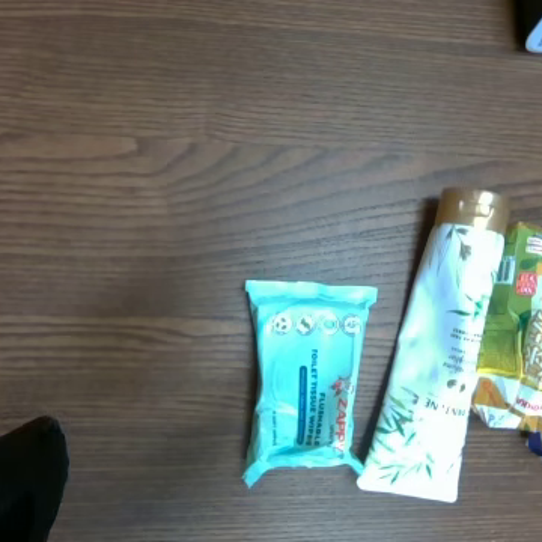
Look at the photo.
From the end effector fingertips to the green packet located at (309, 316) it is 9 in.
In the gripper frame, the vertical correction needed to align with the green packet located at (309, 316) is 4 in down.
